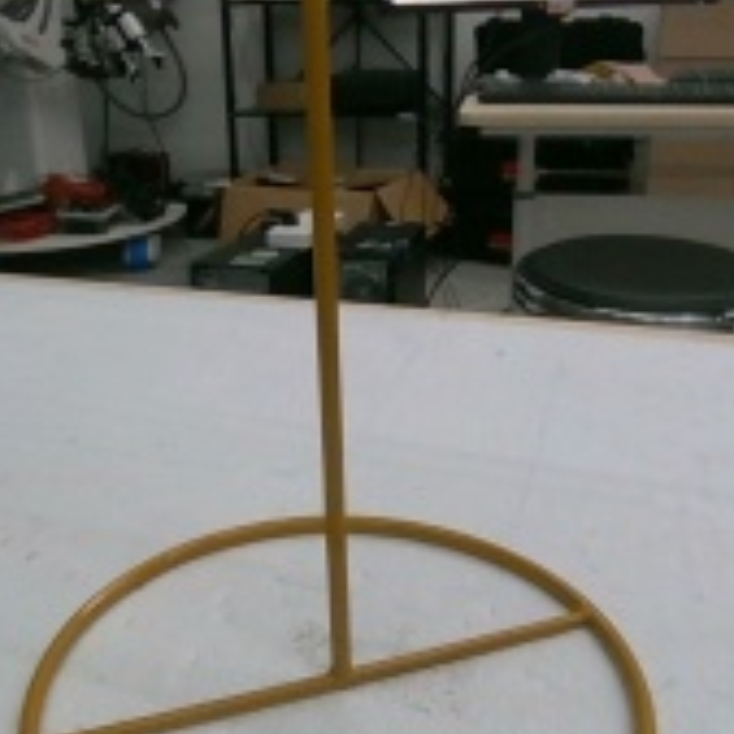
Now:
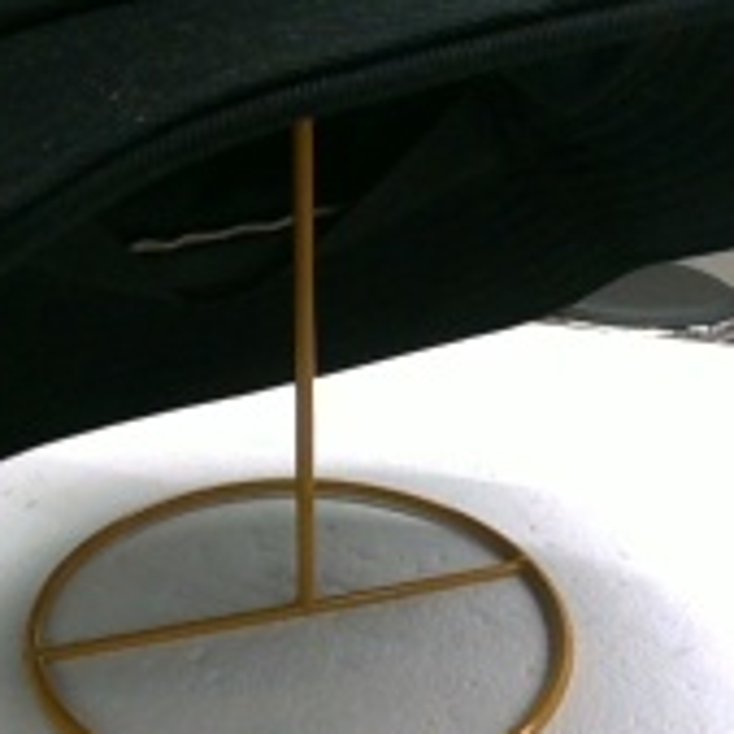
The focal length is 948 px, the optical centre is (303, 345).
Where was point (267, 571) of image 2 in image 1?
[296, 632]
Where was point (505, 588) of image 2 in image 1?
[569, 645]
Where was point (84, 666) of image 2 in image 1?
out of view
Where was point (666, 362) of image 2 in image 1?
[721, 362]
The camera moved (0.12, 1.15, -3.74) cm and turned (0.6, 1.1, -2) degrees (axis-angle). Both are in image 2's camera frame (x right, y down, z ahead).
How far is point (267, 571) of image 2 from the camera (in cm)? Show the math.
Match in image 1: (296, 632)
Lens distortion: small
Without the rotation = (296, 632) rotated by (-0.6, -1.1, 2) degrees = (268, 642)
Disparity in y = 642 − 571 = 71 px
Pixels from centre = 642 − 345 = 297 px
Depth = (focal length × move down − pixels from centre × move ahead) / disparity = (948 × 1.15 − 297 × (-3.74)) / 71 = (1090.2 − (-1110.78)) / 71 = 2200.98 / 71 = 31.0 cm
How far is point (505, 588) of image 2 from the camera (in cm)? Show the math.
Match in image 1: (569, 645)
Lens distortion: small
Without the rotation = (569, 645) rotated by (-0.6, -1.1, 2) degrees = (540, 663)
Disparity in y = 663 − 588 = 75 px
Pixels from centre = 663 − 345 = 318 px
Depth = (focal length × move down − pixels from centre × move ahead) / disparity = (948 × 1.15 − 318 × (-3.74)) / 75 = (1090.2 − (-1189.32)) / 75 = 2279.52 / 75 = 30.4 cm
